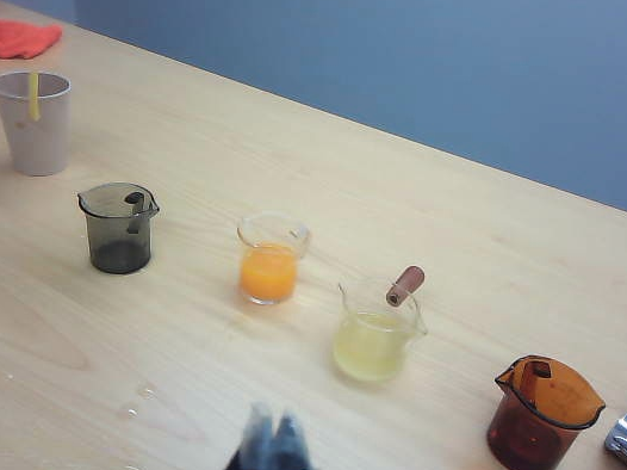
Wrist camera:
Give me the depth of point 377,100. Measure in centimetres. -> 130.0 centimetres.
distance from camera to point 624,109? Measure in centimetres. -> 106.2 centimetres.
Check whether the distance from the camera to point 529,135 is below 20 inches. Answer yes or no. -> No.
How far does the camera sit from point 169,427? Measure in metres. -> 0.363 metres.
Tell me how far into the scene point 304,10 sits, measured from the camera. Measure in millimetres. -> 1276 millimetres.
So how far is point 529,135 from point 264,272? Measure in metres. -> 0.913 metres.
